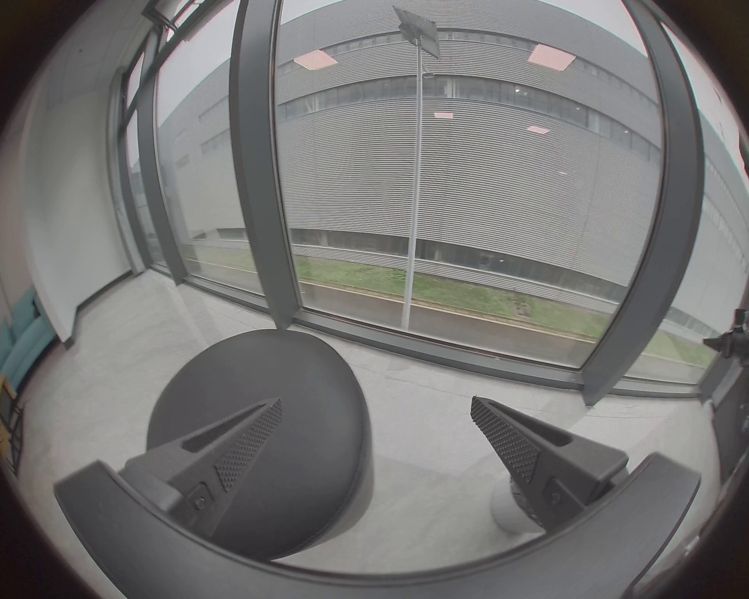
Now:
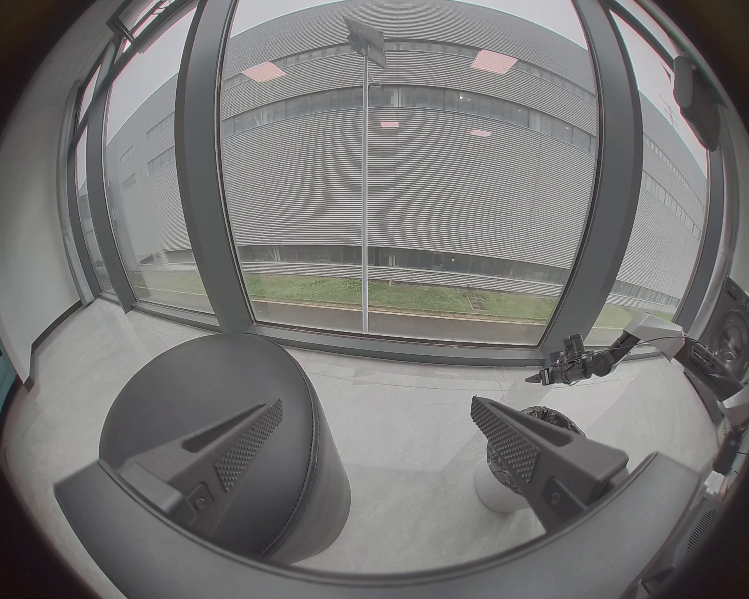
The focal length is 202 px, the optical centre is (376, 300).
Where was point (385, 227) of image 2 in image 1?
[434, 221]
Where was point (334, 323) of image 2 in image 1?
[375, 311]
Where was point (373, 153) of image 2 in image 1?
[426, 144]
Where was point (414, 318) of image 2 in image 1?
[455, 316]
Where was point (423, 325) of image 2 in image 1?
[463, 323]
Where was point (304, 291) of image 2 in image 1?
[348, 278]
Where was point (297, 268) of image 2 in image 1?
[343, 255]
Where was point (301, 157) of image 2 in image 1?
[352, 146]
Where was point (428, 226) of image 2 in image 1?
[479, 224]
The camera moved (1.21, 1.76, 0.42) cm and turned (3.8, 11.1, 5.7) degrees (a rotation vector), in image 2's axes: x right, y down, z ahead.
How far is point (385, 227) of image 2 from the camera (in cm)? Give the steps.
Match in image 1: (434, 221)
Lens distortion: small
Without the rotation = (434, 221) rotated by (-3.8, -11.1, -5.7) degrees = (386, 235)
Disparity in y = 235 - 227 = 8 px, too small to triangulate
Estimated depth ≈ 64.2 cm
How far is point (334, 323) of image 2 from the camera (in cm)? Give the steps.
Match in image 1: (375, 311)
Lens distortion: small
Without the rotation = (375, 311) rotated by (-3.8, -11.1, -5.7) degrees = (337, 327)
Disparity in y = 327 - 323 = 4 px, too small to triangulate
Estimated depth ≈ 86.7 cm
